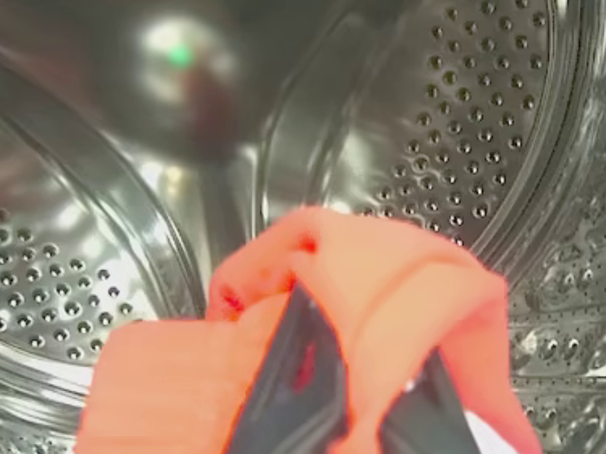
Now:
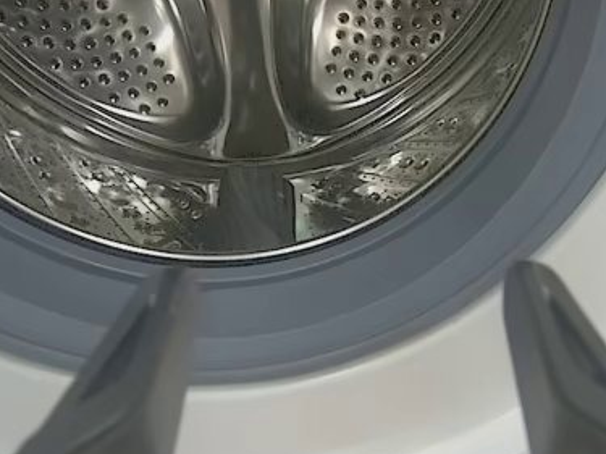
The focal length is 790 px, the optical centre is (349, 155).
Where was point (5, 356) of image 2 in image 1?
out of view
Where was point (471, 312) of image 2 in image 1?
out of view
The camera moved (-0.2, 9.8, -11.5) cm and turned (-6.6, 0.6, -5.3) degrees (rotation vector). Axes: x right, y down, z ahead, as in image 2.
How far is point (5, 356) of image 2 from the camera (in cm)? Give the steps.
Same point in image 1: out of view, so can't triangulate
Depth ≈ 32.0 cm
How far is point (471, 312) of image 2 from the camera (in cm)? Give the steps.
Same point in image 1: out of view, so can't triangulate
Depth ≈ 33.4 cm
